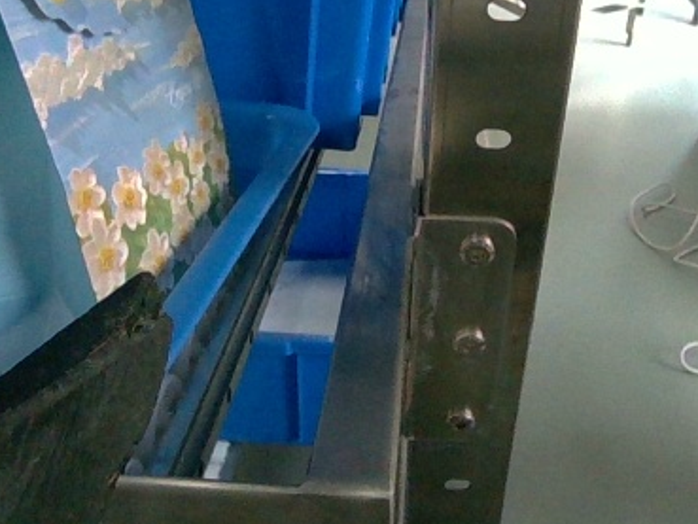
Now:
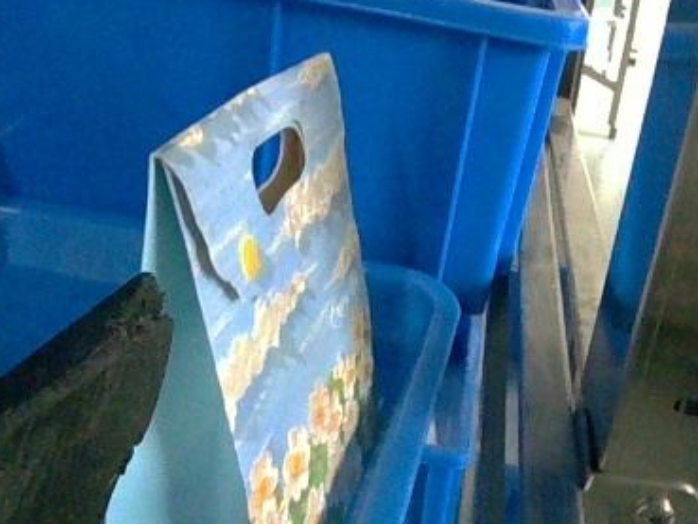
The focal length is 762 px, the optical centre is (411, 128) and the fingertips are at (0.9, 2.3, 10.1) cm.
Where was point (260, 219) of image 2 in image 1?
out of view
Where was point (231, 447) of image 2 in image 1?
[46, 146]
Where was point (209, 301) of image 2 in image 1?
[7, 6]
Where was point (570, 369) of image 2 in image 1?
[416, 162]
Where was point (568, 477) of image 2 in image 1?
[402, 229]
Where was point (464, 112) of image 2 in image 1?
out of view
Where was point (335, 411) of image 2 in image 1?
[179, 179]
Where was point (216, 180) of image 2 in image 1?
out of view
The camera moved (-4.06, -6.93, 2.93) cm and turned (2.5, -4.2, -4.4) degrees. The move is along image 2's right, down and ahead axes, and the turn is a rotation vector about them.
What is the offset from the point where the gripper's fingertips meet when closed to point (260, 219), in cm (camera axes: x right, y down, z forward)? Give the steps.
Same point in image 1: out of view, so can't triangulate
Depth ~ 20.0 cm
Right of the camera = (x - centre x) * depth / focal length = (260 - 411) * 20.0 / 762 = -4.0 cm
Down from the camera = (y - centre y) * depth / focal length = (219 - 128) * 20.0 / 762 = 2.4 cm
From the fingertips = (right, down, depth) - fingertips = (-4.0, 2.4, 20.0) - (0.9, 2.3, 10.1) = (-4.9, 0.1, 9.9) cm
Would closing now pinch that exact spot? no
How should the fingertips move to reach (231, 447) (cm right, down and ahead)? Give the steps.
Same point in image 1: (46, 146)
Lens distortion: small
Without the rotation = (46, 146) rotated by (-2.5, 4.2, 4.4) degrees = (110, 153)
Disparity in y = 153 - 447 = -294 px
Pixels from centre = 153 - 128 = 25 px
Depth = (focal length * move down - pixels from centre * move ahead) / disparity = (762 * (-6.93) - 25 * 2.93) / (-294) = (-5280.66 - 73.25) / (-294) = -5353.91 / (-294) = 18.2 cm
Right of the camera = (x - centre x) * depth / focal length = (231 - 411) * 18.2 / 762 = -4.3 cm
Down from the camera = (y - centre y) * depth / focal length = (447 - 128) * 18.2 / 762 = 7.6 cm
From the fingertips = (right, down, depth) - fingertips = (-4.3, 7.6, 18.2) - (0.9, 2.3, 10.1) = (-5.2, 5.3, 8.1) cm
Would closing now pinch that exact spot? no
